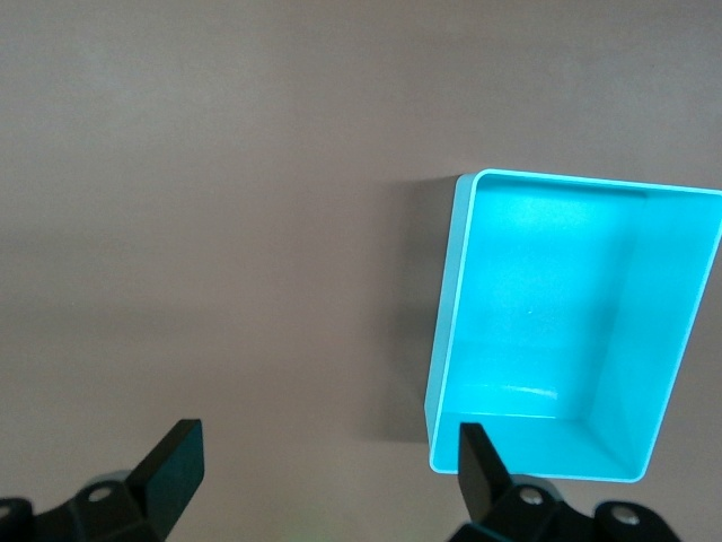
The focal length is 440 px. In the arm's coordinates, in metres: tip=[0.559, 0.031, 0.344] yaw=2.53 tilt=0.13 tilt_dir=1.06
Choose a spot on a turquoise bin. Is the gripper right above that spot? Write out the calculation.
Turquoise bin: pixel (575, 276)
Going straight down, the gripper lands at: (346, 249)
Offset right in the image: about 0.272 m
Offset up in the image: about -0.036 m
Image right, in the arm's axes = (cos(yaw), sin(yaw)) = (cos(2.53), sin(2.53)) = (-0.819, 0.574)
Image up, in the arm's axes = (-sin(yaw), cos(yaw)) = (-0.574, -0.819)
Move = offset right * image right + offset up * image up = 0.272 * (-0.819, 0.574) + (-0.036) * (-0.574, -0.819) = (-0.202, 0.186) m
Goal = tip + move = (0.559, 0.031) + (-0.202, 0.186) = (0.357, 0.217) m
Distance to move = sqrt((-0.202)^2 + 0.186^2) = 0.275 m
Lined up (within 0.02 m)? 0.275 >= 0.02, so no
